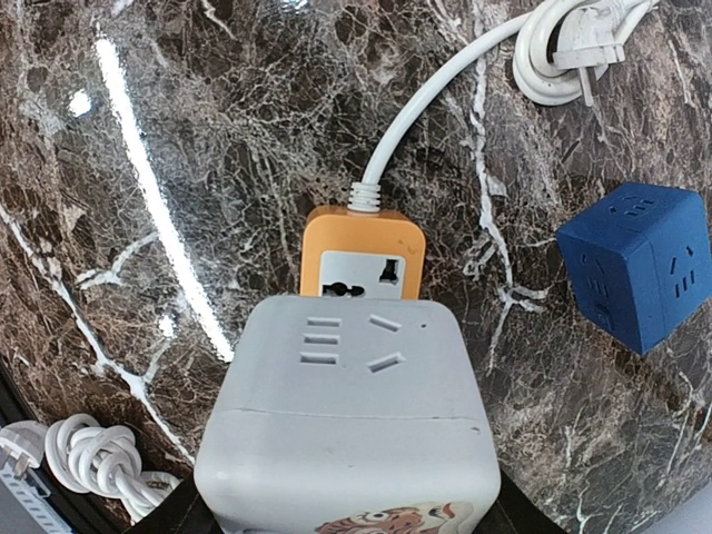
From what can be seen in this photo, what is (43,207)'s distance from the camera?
0.166 m

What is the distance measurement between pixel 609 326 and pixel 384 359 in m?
0.149

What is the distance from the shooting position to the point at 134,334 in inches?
7.41

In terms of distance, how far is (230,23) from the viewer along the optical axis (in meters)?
0.149

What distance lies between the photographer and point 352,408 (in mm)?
66

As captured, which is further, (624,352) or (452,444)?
(624,352)

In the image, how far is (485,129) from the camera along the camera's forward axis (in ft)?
0.547

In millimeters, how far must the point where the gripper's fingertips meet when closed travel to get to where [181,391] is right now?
142

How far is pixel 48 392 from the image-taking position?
0.198 m

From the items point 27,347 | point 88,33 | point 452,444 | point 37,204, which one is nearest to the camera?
point 452,444

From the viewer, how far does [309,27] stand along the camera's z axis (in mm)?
151

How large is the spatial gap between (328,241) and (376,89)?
7.5 centimetres

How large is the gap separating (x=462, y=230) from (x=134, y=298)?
0.570ft

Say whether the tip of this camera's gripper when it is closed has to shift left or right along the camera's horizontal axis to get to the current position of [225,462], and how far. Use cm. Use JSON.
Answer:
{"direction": "left", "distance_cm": 2.1}

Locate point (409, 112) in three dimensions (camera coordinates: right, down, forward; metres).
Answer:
(0.028, -0.067, 0.154)

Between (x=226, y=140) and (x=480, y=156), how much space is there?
0.120 meters

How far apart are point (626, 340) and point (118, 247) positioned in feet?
0.855

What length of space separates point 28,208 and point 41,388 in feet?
0.410

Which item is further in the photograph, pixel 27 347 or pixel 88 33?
pixel 27 347

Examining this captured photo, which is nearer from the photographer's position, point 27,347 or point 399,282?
point 399,282

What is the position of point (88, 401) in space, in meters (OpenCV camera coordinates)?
(-0.168, 0.087, 0.200)

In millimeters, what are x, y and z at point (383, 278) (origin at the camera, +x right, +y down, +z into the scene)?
(15, 4, 153)

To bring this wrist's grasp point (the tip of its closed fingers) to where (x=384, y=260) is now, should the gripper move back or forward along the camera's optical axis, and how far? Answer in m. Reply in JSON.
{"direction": "forward", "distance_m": 0.057}

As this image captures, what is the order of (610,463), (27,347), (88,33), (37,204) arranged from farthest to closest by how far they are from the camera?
(610,463) → (27,347) → (37,204) → (88,33)

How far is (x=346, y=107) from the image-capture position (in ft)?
0.533

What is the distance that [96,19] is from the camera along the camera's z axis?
14.1 cm

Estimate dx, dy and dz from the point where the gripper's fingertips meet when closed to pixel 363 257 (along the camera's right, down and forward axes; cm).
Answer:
(0.7, -5.6, 5.7)
